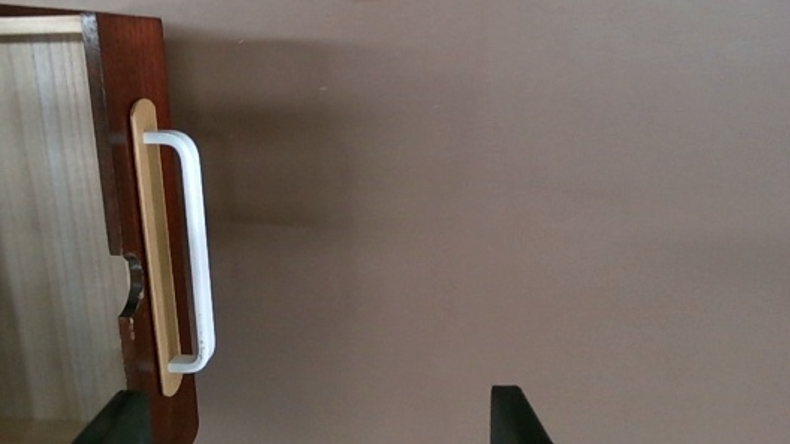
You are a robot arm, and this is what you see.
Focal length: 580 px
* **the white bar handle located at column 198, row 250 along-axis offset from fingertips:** 221 mm
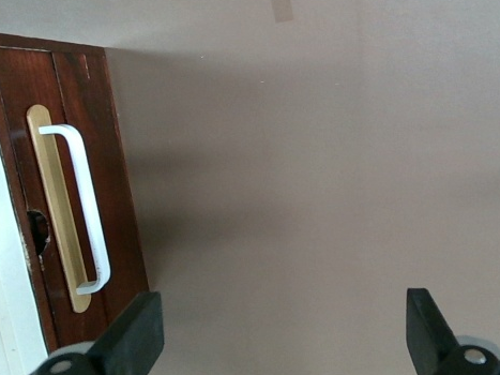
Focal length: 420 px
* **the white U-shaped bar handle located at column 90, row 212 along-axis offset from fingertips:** 233 mm
